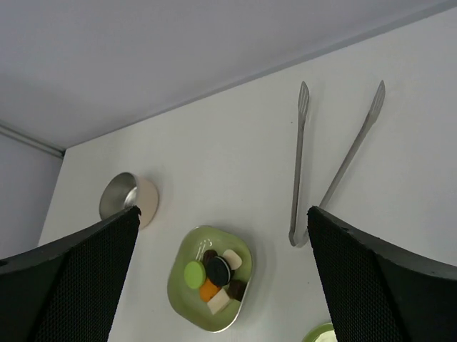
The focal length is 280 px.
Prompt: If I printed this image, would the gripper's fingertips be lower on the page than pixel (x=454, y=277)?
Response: no

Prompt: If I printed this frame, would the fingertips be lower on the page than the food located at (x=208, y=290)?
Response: no

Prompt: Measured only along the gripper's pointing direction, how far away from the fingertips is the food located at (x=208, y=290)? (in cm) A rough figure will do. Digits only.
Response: 6

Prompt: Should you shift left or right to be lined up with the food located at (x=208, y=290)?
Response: left

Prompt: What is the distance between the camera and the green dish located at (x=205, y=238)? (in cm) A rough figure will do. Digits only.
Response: 48

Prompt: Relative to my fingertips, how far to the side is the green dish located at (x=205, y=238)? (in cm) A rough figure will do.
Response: 4 to the left

